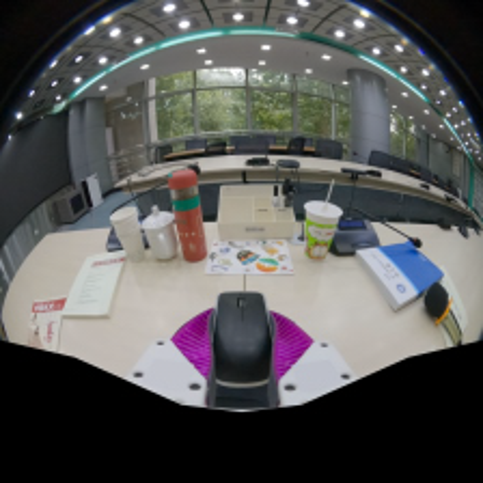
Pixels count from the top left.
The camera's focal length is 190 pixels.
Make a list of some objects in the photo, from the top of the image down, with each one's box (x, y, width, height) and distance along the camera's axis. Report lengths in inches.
1. red thermos bottle: [168, 168, 39, 93], 14.5 in
2. beige desk organizer: [218, 185, 77, 54], 21.8 in
3. white paper cup: [304, 201, 39, 60], 14.9 in
4. white ceramic mug: [142, 207, 35, 52], 16.3 in
5. white paper cup: [110, 207, 30, 28], 16.0 in
6. white paper cup: [119, 231, 25, 32], 17.5 in
7. colorful printed card: [205, 239, 88, 37], 18.9 in
8. white paper booklet: [63, 250, 62, 67], 13.8 in

